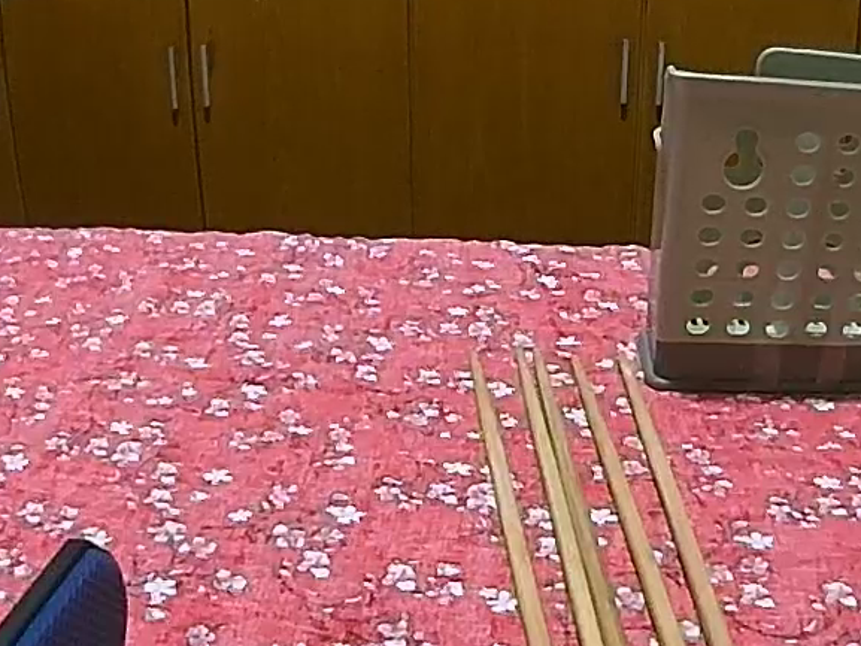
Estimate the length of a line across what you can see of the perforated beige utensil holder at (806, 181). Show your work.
Actual span: about 15.6 cm
Edge pixels: (796, 390), (822, 51)
Span in the image = sqrt((822 - 796)^2 + (390 - 51)^2) = 340 px
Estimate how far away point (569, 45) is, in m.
1.472
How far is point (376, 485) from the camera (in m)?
0.340
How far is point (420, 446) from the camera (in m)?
0.364
